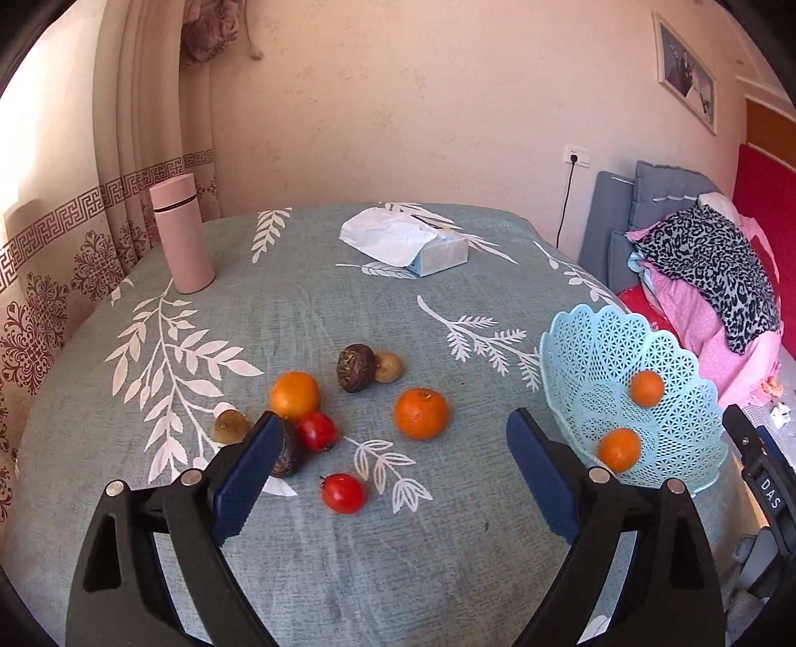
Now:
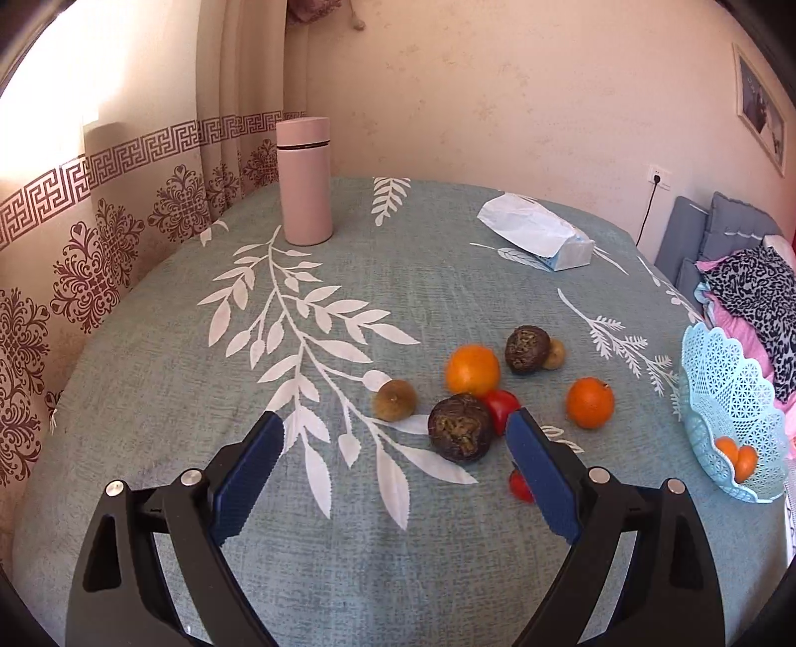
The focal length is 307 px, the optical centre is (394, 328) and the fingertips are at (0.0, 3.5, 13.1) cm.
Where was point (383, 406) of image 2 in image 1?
[217, 432]
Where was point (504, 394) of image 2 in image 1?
[313, 415]
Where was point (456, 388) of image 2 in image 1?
[276, 412]
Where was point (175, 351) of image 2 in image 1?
[90, 403]
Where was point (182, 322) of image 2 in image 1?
[94, 378]
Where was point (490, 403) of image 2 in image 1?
[303, 423]
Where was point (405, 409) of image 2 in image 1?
[234, 434]
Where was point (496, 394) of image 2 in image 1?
[310, 415]
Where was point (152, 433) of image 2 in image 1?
[79, 468]
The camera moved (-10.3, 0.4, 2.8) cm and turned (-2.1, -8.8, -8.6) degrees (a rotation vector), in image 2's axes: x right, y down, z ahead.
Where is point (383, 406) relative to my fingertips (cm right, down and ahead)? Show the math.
In image 1: (217, 432)
Lens distortion: too large to triangulate
Depth by eye ~ 18.5 cm
Right of the camera = (x - centre x) * depth / focal length = (383 - 394) * 18.5 / 307 = -0.7 cm
Down from the camera = (y - centre y) * depth / focal length = (406 - 328) * 18.5 / 307 = 4.7 cm
From the fingertips = (right, down, depth) - fingertips = (-0.7, 4.7, 18.5) - (0.0, 3.5, 13.1) = (-0.7, 1.2, 5.4) cm
Between the fingers? no
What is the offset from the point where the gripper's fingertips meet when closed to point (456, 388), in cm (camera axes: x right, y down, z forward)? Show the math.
In image 1: (276, 412)
Lens distortion: too large to triangulate
Depth by eye ~ 19.9 cm
Right of the camera = (x - centre x) * depth / focal length = (456 - 394) * 19.9 / 307 = 4.0 cm
Down from the camera = (y - centre y) * depth / focal length = (388 - 328) * 19.9 / 307 = 3.9 cm
From the fingertips = (right, down, depth) - fingertips = (4.0, 3.9, 19.9) - (0.0, 3.5, 13.1) = (4.0, 0.4, 6.8) cm
Between the fingers? no
